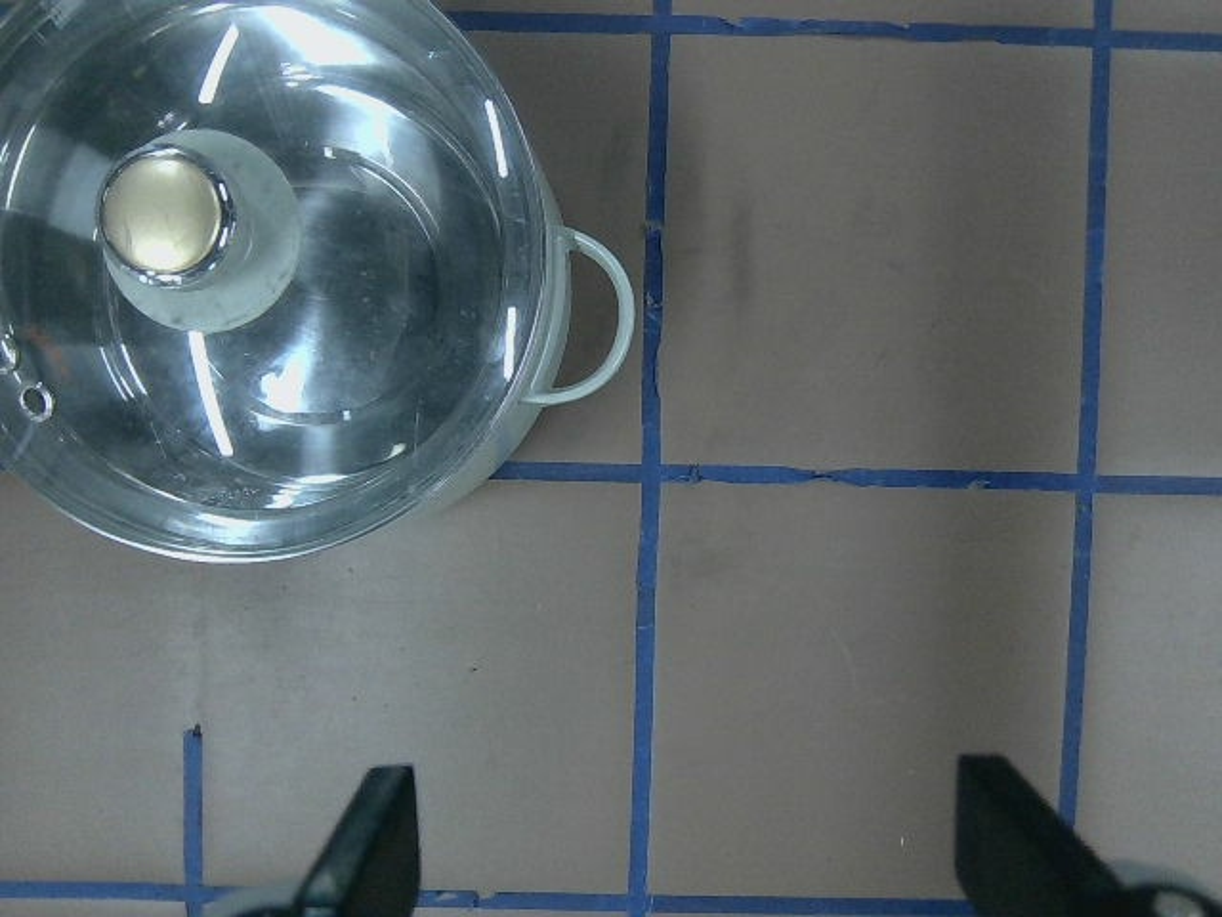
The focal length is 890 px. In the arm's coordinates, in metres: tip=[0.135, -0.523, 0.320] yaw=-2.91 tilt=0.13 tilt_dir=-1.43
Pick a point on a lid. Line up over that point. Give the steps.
Lid: pixel (273, 237)
Going straight down, the gripper lands at: (634, 576)
Error right in the picture ≈ -0.124 m
Error up in the picture ≈ 0.139 m
Picture right, in the arm's axes = (cos(yaw), sin(yaw)) = (cos(-2.91), sin(-2.91)) = (-0.973, -0.230)
Picture up, in the arm's axes = (-sin(yaw), cos(yaw)) = (0.230, -0.973)
Move = error right · picture right + error up · picture up = -0.124 · (-0.973, -0.230) + 0.139 · (0.230, -0.973) = (0.153, -0.107) m
New position = tip + move = (0.135, -0.523) + (0.153, -0.107) = (0.288, -0.630) m
Length of the move = √(0.153² + (-0.107)²) = 0.187 m
Lined up before the move (within 0.02 m)? 0.187 ≥ 0.02, so no
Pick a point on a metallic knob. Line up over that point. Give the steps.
Metallic knob: pixel (163, 214)
Going straight down, the gripper lands at: (634, 576)
Error right in the picture ≈ -0.150 m
Error up in the picture ≈ 0.140 m
Picture right, in the arm's axes = (cos(yaw), sin(yaw)) = (cos(-2.91), sin(-2.91)) = (-0.973, -0.230)
Picture up, in the arm's axes = (-sin(yaw), cos(yaw)) = (0.230, -0.973)
Move = error right · picture right + error up · picture up = -0.150 · (-0.973, -0.230) + 0.140 · (0.230, -0.973) = (0.178, -0.102) m
New position = tip + move = (0.135, -0.523) + (0.178, -0.102) = (0.313, -0.625) m
Length of the move = √(0.178² + (-0.102)²) = 0.205 m
Lined up before the move (within 0.02 m)? 0.205 ≥ 0.02, so no
